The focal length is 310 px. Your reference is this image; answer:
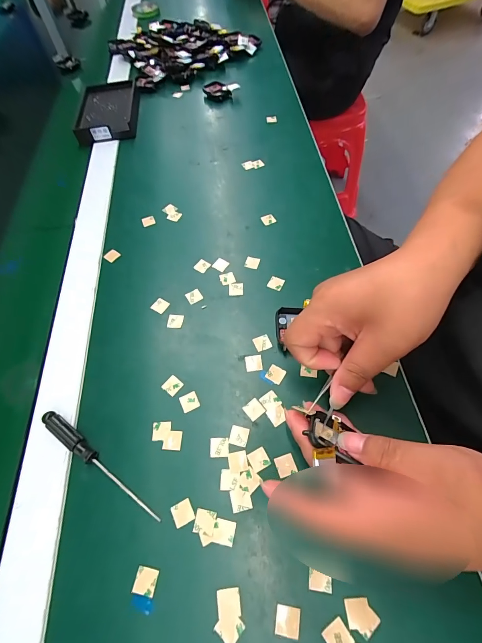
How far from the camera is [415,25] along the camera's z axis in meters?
2.015

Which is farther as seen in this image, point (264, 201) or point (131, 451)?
point (264, 201)

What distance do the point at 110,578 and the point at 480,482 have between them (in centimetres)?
24.9

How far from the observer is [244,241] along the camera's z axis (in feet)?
1.225

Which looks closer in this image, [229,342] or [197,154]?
[229,342]

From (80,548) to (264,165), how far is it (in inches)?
18.50

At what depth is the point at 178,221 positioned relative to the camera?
0.397m

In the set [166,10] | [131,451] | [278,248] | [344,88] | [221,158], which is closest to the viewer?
[131,451]

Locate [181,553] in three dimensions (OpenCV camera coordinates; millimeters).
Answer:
(-44, 170, 228)

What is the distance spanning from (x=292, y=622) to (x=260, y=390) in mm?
157

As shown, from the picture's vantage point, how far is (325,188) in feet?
1.335

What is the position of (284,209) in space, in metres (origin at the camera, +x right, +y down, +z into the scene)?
(0.055, -0.143, 0.396)

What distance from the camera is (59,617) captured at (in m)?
0.214

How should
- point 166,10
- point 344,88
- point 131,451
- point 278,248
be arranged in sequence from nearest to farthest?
1. point 131,451
2. point 278,248
3. point 344,88
4. point 166,10

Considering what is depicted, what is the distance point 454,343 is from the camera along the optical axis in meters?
0.259

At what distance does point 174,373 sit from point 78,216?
274 millimetres

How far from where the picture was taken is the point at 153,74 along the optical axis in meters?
0.565

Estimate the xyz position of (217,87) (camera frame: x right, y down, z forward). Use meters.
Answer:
(-0.041, -0.403, 0.537)

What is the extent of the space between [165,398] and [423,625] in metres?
0.240

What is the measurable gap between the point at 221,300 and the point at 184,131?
319 millimetres

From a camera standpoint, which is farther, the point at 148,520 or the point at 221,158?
the point at 221,158

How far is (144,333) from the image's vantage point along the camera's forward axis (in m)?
0.318

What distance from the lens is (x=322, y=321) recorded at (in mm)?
224
